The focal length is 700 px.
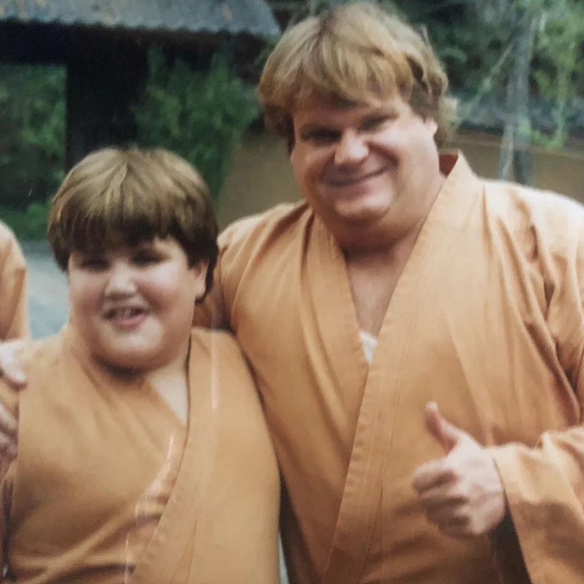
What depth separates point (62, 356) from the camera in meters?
0.72

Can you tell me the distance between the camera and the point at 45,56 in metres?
0.68

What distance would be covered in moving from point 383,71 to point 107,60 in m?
0.28

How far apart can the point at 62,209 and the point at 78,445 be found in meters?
0.24

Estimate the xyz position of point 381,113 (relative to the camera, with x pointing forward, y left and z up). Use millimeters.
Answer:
(700, -91, 180)

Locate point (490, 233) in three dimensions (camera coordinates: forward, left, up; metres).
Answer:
(0.73, -0.21, 0.06)

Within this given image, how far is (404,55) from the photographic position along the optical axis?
700 mm

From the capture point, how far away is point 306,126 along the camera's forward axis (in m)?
0.72

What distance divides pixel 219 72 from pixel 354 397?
0.37m

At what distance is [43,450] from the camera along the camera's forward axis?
69 centimetres

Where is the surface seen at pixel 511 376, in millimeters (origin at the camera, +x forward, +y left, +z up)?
(707, -223, -86)

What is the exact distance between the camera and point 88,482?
0.69 m

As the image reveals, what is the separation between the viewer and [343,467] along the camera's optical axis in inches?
29.4

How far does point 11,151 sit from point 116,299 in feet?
0.63

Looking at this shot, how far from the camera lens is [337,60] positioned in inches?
27.0

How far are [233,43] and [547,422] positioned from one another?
508 millimetres

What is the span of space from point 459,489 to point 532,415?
109 millimetres

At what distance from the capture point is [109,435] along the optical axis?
71cm
